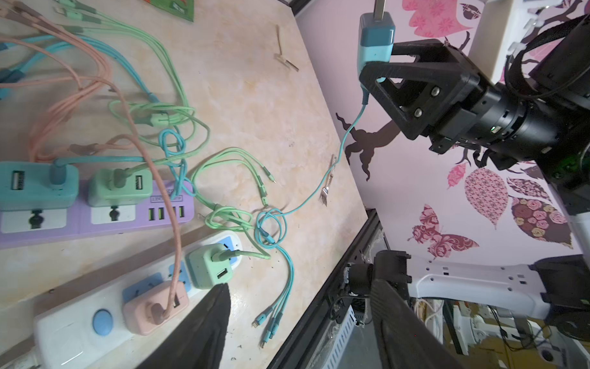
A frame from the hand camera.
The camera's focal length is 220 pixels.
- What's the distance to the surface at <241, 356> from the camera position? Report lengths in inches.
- 12.3 inches.
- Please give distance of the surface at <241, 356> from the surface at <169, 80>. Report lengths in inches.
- 15.2 inches.
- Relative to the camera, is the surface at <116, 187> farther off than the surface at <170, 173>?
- No.
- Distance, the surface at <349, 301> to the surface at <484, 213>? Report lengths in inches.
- 18.2 inches.
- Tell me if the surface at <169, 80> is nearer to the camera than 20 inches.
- Yes.
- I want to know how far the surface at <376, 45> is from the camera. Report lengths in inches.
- 6.8 inches.
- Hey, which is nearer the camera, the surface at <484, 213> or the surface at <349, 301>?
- The surface at <349, 301>.
